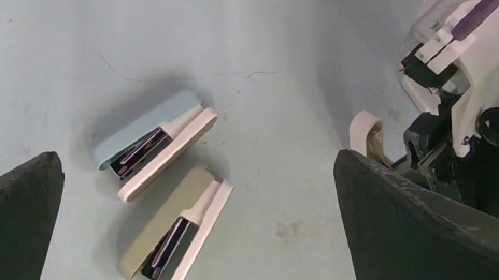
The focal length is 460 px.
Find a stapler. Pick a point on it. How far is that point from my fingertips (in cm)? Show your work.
Where the fingertips would meet: pixel (197, 160), depth ≈ 14.9 cm
Stapler: pixel (140, 151), depth ≈ 37.2 cm
Ahead = object depth - fingertip depth = 37.2 - 14.9 = 22.3 cm
Right of the fingertips ≈ -5.0 cm
Down from the fingertips ≈ 2.0 cm
Distance = √(ahead² + right² + down²) = √(22.3² + (-5.0)² + 2.0²) = 22.9 cm
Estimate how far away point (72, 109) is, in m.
0.406
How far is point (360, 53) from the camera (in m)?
0.442
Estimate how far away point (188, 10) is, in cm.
44.6
